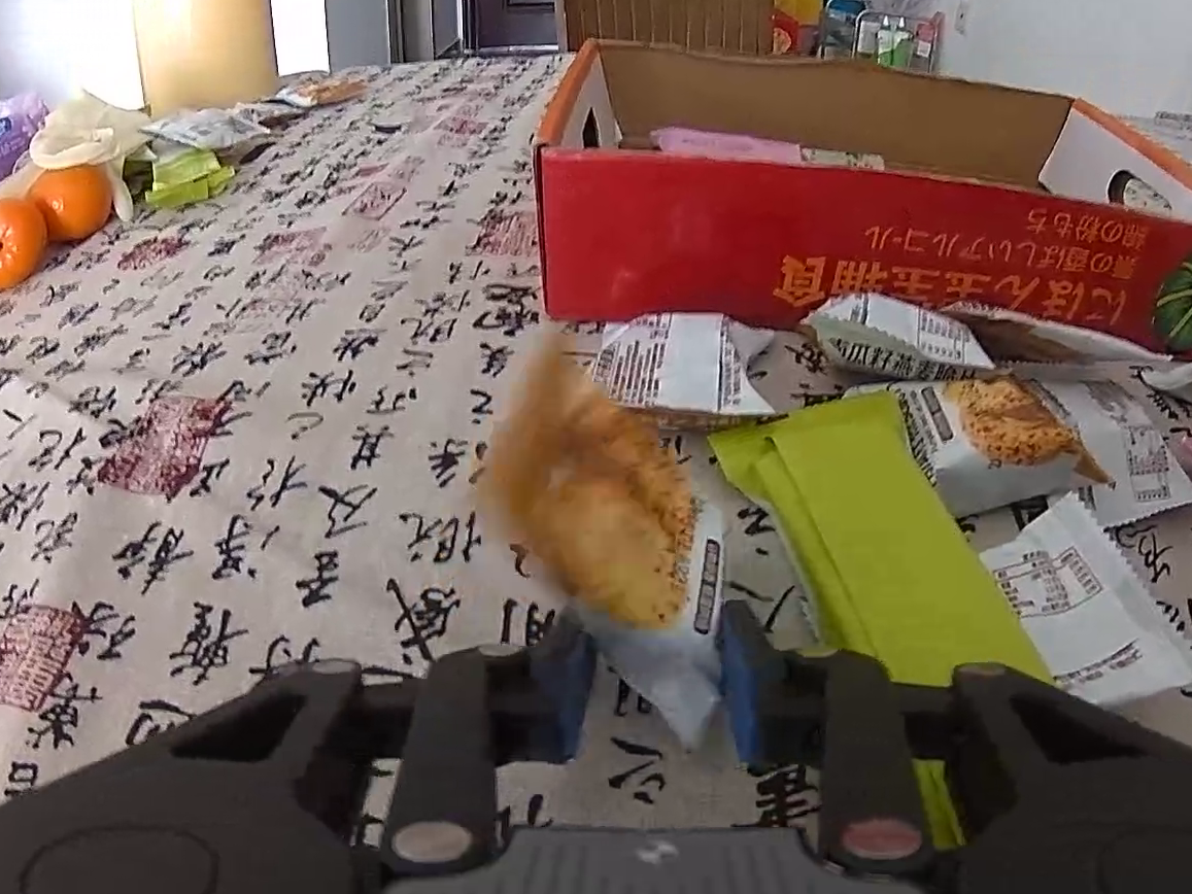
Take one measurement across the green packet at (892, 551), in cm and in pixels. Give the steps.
Real size ~ 3.7 cm
Edge pixels: (811, 598), (952, 518)
Size in pixels = sqrt((952 - 811)**2 + (598 - 518)**2) = 162 px
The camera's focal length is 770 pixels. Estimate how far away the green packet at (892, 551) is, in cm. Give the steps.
Depth = focal length * real size / size in pixels = 770 * 3.7 / 162 = 17.6 cm
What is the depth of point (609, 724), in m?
0.16
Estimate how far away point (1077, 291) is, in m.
0.27
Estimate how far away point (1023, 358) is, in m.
0.25
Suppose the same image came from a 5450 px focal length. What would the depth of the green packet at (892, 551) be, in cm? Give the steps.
Depth = focal length * real size / size in pixels = 5450 * 3.7 / 162 = 124.5 cm
